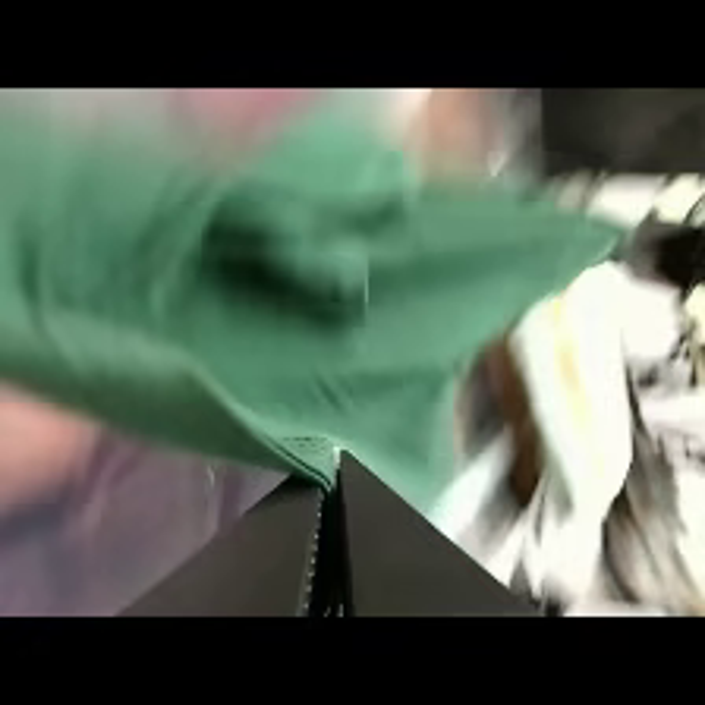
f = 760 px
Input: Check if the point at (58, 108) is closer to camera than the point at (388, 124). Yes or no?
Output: Yes.
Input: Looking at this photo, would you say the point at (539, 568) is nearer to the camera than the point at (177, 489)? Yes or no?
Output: No.
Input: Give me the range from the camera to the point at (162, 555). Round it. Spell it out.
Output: Forty-nine centimetres.
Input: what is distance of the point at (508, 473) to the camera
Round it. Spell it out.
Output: Ninety-nine centimetres.
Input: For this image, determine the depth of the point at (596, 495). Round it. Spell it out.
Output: Ninety-eight centimetres.
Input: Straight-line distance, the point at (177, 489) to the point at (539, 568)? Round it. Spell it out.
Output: Sixty-two centimetres.
